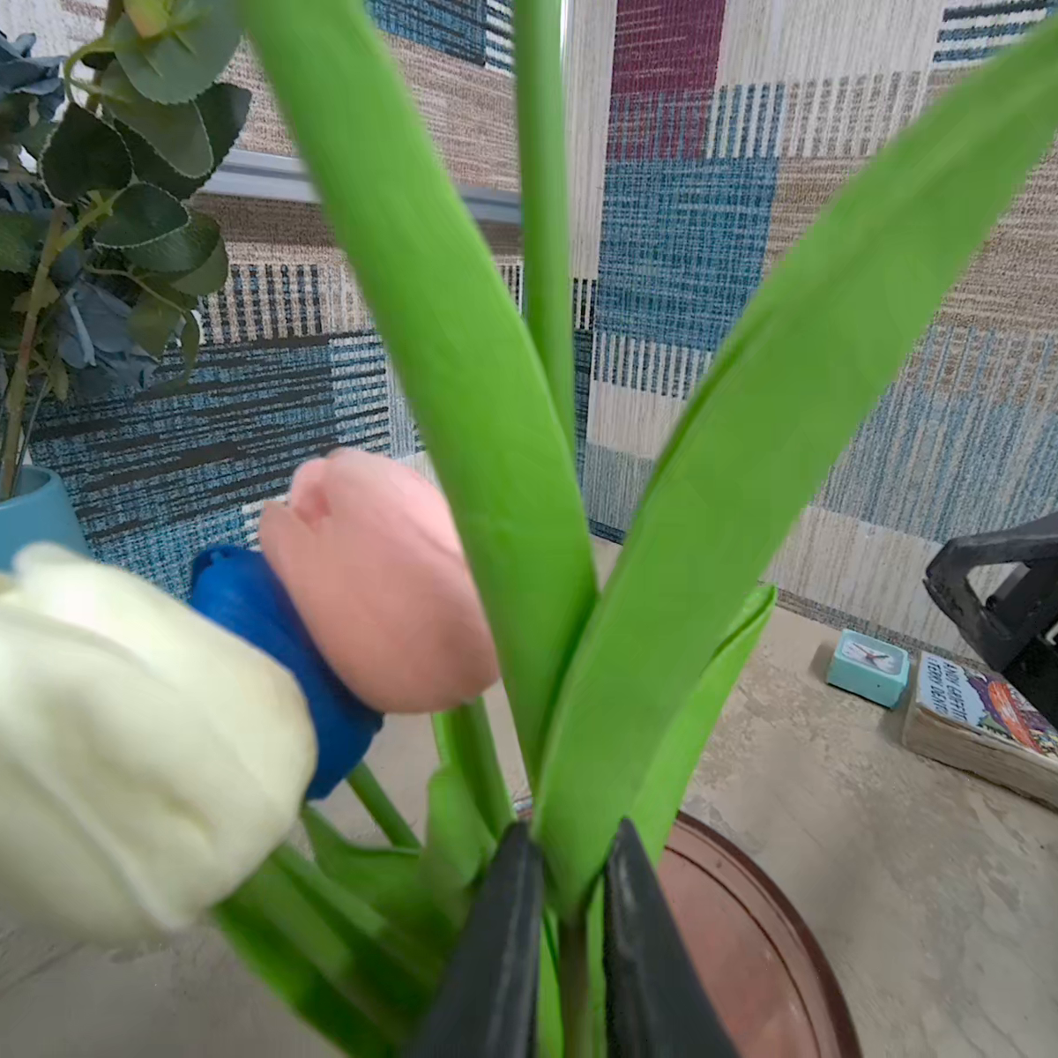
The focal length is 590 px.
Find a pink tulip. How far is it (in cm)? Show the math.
Pixel: (364, 545)
Endpoints: (315, 459), (456, 705)
Size in pixels = sqrt((456 - 315)**2 + (705 - 459)**2) = 284 px
True size ~ 4.3 cm
Depth = focal length * true size / size in pixels = 590 * 4.3 / 284 = 8.9 cm
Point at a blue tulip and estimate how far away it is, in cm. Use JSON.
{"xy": [241, 597], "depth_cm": 9.2}
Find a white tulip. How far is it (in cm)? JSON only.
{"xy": [87, 743], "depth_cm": 5.7}
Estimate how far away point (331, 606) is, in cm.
9.0
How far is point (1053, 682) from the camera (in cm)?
22.8
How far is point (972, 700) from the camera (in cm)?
51.0
